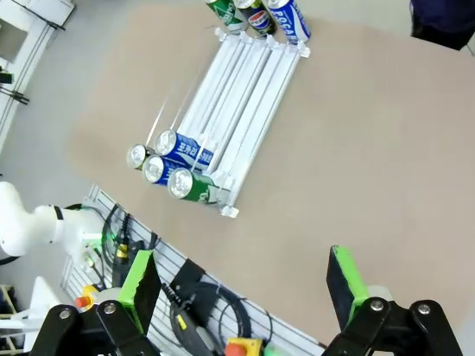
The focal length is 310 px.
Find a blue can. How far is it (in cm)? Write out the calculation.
Location: (177, 148)
Endpoints: (178, 162), (188, 137)
Span in pixels = sqrt((188 - 178)**2 + (162 - 137)**2) = 27 px
Real span ~ 5.0 cm
Distance = focal length * real span / span in pixels = 310 * 5.0 / 27 = 57.4 cm
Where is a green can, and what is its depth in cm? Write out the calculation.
Location: (186, 185)
Endpoints: (191, 201), (196, 174)
Span in pixels = sqrt((196 - 191)**2 + (201 - 174)**2) = 27 px
Real span ~ 4.7 cm
Distance = focal length * real span / span in pixels = 310 * 4.7 / 27 = 54.0 cm
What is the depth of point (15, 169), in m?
2.954
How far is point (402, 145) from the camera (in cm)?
50.3
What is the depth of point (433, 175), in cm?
46.6
